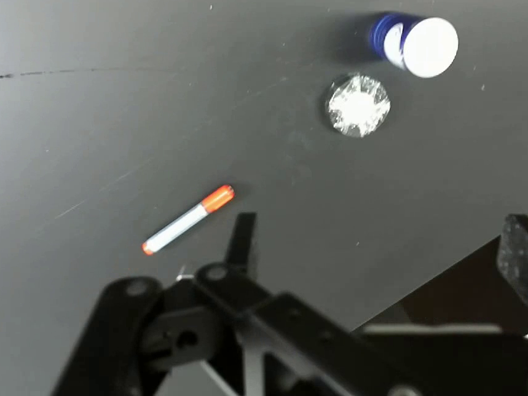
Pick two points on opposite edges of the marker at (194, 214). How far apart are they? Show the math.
True size ≈ 13.6 cm
Opposite edges: (143, 251), (232, 188)
Size in the image = √((232 - 143)² + (251 - 188)²) = 109 px
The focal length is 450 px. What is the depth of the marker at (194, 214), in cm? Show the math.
Depth = focal length · true size / size in the image = 450 · 13.6 / 109 = 56.1 cm
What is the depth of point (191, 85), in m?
0.495
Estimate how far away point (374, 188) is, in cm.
59.5
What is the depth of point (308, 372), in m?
0.079
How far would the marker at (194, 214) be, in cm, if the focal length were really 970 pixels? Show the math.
Depth = focal length · true size / size in the image = 970 · 13.6 / 109 = 121.0 cm
